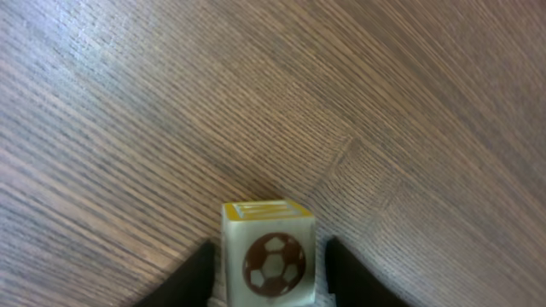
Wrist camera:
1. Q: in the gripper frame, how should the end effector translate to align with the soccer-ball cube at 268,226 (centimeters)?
0.1 to the left, 1.2 up
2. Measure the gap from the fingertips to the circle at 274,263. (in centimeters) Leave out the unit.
0.6
